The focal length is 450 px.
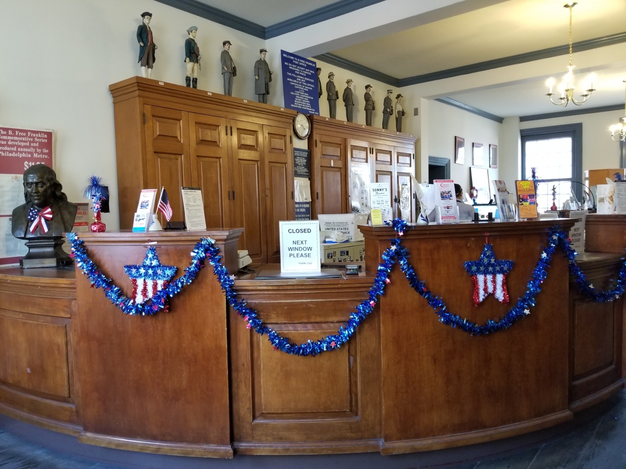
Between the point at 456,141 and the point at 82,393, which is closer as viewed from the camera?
the point at 82,393

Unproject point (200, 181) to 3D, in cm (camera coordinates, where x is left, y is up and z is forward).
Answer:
(99, 47, 393)

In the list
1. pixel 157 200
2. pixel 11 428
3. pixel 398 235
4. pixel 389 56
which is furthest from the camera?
pixel 389 56

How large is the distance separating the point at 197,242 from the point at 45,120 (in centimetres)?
203

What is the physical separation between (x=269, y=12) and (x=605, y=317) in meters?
4.05

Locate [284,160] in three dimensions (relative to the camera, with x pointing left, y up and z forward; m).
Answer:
(0.31, 0.80, 4.79)

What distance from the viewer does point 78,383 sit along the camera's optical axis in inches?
91.0

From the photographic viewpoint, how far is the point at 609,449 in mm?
2322

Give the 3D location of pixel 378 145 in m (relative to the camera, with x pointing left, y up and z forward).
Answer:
(-0.91, 1.24, 6.17)

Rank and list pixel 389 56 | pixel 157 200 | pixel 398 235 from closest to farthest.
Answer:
pixel 398 235 → pixel 157 200 → pixel 389 56

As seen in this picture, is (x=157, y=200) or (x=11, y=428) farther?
(x=157, y=200)

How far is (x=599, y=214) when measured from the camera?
3070 mm

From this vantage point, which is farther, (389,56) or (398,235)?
(389,56)

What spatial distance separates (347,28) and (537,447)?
3944 millimetres

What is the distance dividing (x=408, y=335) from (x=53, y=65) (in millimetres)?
3158

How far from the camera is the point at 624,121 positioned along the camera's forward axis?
796 centimetres

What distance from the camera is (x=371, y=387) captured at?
2135 millimetres

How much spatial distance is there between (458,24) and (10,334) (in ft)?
16.8

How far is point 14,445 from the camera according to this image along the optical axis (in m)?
2.53

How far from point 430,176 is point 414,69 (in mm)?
2251

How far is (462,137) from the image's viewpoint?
28.7 ft

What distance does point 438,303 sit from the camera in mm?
2133

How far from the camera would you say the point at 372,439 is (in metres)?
2.14
